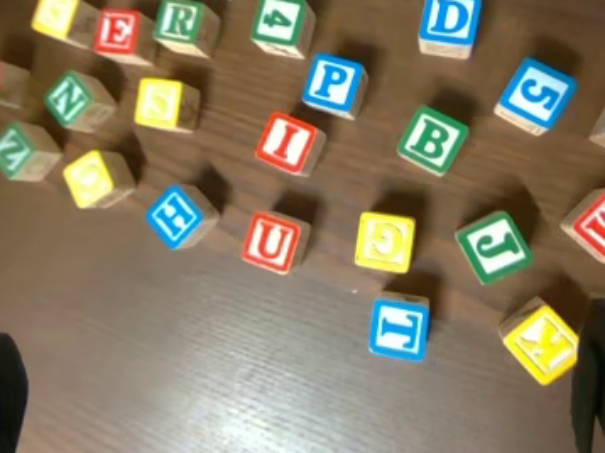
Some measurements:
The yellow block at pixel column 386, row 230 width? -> I'd put it at 3.0 centimeters.
